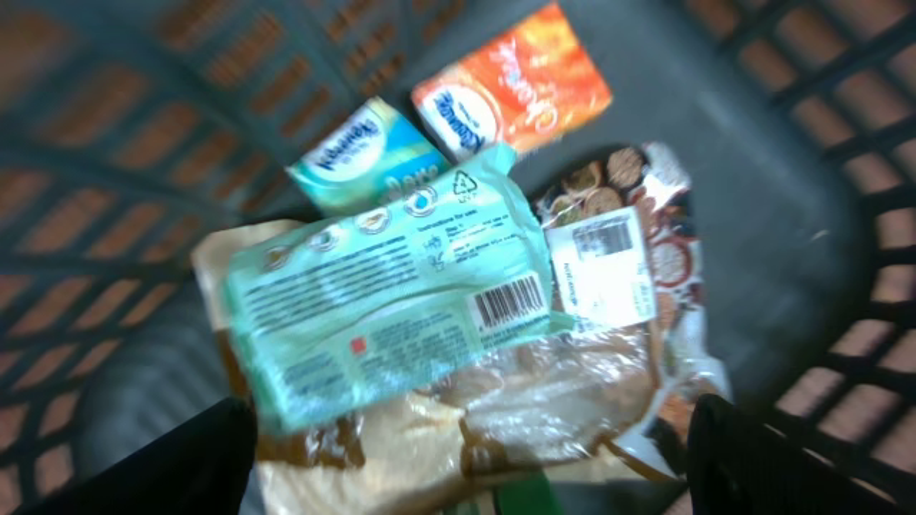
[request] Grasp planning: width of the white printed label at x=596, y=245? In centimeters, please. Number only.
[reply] 3.9
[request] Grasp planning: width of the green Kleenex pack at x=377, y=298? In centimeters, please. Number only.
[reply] 6.9
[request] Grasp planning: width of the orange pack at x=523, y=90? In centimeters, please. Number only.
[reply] 5.0
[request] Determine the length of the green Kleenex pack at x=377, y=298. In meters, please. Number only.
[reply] 0.126
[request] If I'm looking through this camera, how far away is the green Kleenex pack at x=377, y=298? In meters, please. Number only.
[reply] 0.173
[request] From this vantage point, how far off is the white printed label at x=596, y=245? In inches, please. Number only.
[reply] 7.8
